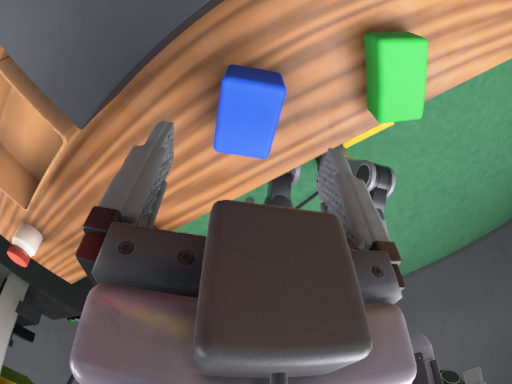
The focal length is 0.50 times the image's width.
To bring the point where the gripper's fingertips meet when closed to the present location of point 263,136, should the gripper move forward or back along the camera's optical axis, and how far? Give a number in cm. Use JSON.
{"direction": "forward", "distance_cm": 5.1}

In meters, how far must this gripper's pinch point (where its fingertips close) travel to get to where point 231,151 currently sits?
0.064

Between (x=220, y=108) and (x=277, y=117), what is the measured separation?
4.5cm

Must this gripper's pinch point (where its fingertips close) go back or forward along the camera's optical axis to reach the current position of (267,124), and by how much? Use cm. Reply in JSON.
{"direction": "forward", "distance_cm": 4.3}

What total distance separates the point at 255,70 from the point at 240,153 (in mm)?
73

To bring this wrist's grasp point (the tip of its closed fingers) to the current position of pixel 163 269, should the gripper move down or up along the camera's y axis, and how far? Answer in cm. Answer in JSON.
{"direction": "down", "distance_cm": 4.5}

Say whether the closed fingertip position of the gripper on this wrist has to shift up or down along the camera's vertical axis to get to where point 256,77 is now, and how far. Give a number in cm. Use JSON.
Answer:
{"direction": "up", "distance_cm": 6.4}

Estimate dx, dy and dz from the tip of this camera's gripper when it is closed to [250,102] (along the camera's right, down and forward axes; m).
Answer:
(0.000, -0.044, 0.030)

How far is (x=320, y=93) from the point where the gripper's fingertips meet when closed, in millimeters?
117

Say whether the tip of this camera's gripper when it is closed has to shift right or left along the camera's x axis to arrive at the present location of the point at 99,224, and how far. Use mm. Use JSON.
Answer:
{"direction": "left", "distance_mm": 51}

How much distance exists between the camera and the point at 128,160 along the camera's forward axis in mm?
107

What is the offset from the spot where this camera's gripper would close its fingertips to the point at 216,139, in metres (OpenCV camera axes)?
(-0.029, -0.020, 0.053)

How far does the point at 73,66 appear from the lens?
0.133 meters

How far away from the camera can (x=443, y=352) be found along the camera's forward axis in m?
1.428

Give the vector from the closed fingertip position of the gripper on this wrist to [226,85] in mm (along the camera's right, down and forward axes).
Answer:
(-18, -54, 20)

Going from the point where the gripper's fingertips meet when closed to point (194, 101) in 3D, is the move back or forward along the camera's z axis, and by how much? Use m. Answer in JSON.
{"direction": "forward", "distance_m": 0.074}

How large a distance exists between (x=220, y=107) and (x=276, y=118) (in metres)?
0.045

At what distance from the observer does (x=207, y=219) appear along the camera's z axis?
151.2 centimetres

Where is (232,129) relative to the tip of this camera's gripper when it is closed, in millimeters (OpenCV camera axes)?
(-15, -26, 46)

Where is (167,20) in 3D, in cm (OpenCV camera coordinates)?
(-5.2, -10.1, 12.1)
